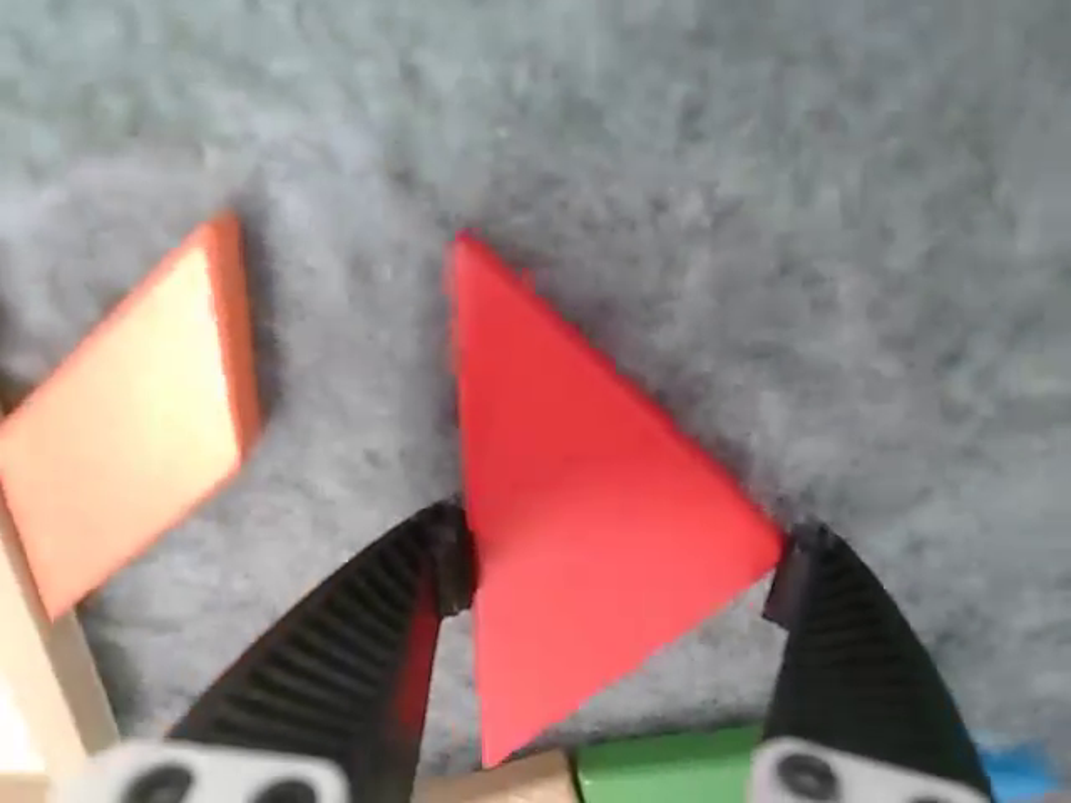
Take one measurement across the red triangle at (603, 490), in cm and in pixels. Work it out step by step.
Real span ≈ 4.0 cm
Edge pixels: (466, 500), (733, 482)
Apparent span = √((733 - 466)² + (500 - 482)²) = 268 px
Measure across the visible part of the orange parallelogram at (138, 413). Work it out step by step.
Real span ≈ 2.5 cm
Edge pixels: (76, 351), (214, 489)
Apparent span = √((214 - 76)² + (489 - 351)²) = 195 px
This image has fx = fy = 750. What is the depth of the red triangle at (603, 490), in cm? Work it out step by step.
Depth = focal length × real span / apparent span = 750 × 4.0 / 268 = 11.2 cm
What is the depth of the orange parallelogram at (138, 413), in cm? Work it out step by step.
Depth = focal length × real span / apparent span = 750 × 2.5 / 195 = 9.6 cm
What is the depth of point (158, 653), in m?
0.14
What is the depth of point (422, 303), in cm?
10.3
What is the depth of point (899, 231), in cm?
9.6
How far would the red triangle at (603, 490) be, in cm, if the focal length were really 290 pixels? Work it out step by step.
Depth = focal length × real span / apparent span = 290 × 4.0 / 268 = 4.3 cm
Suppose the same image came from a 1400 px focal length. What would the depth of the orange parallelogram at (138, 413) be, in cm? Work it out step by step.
Depth = focal length × real span / apparent span = 1400 × 2.5 / 195 = 17.9 cm
